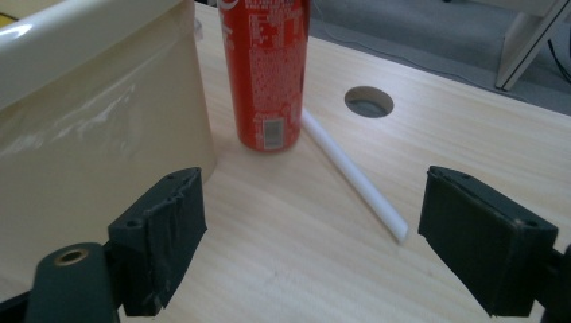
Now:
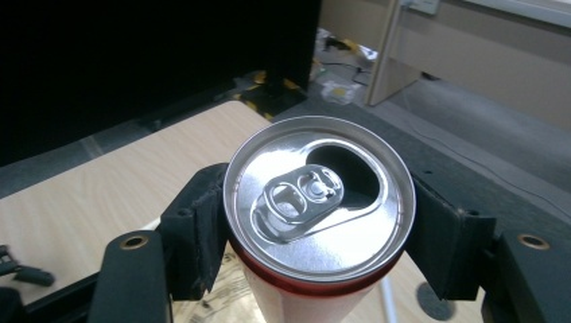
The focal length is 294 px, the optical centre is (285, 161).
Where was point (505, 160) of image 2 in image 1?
[419, 49]
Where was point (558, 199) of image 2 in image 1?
[467, 73]
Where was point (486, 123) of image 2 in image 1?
[397, 19]
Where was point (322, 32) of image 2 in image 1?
out of view
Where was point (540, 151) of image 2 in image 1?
[446, 35]
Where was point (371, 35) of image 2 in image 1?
out of view
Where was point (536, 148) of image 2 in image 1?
[443, 34]
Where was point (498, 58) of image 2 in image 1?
out of view
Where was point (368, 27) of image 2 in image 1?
out of view
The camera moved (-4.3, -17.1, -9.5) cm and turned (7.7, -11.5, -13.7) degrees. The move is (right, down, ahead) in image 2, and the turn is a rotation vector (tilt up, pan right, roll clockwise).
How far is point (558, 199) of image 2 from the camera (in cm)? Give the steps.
Match in image 1: (467, 73)
Lens distortion: small
Corrected for the turn = (467, 73) rotated by (-7.7, 11.5, 13.7) degrees = (570, 162)
Disparity in y = 162 - 199 = -37 px
Pixels from centre = 162 - 161 = 1 px
Depth = (focal length * move down - pixels from centre * move ahead) / disparity = (294 * (-17.1) - 1 * (-9.5)) / (-37) = (-5027.4 - (-9.5)) / (-37) = -5017.9 / (-37) = 135.6 cm
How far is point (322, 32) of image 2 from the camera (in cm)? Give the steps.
Match in image 1: out of view, so can't triangulate
Depth ≈ 248.9 cm
